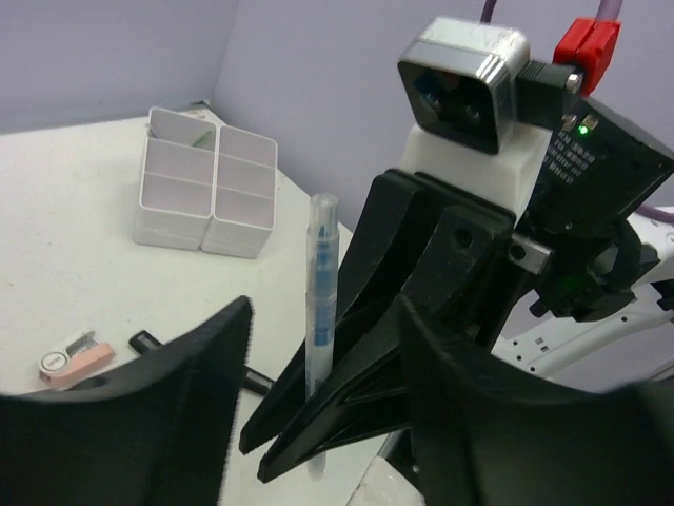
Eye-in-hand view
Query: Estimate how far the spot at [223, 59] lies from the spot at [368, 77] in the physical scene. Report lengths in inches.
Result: 14.3 in
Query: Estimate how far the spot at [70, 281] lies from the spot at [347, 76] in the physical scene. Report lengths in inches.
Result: 22.7 in
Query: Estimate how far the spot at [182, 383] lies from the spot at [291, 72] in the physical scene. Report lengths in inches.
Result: 33.7 in
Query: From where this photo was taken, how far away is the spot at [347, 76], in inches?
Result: 30.6 in
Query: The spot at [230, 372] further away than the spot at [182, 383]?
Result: Yes
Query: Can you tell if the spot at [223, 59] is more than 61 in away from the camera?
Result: No
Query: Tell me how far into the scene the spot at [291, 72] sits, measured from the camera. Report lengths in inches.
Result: 32.9 in
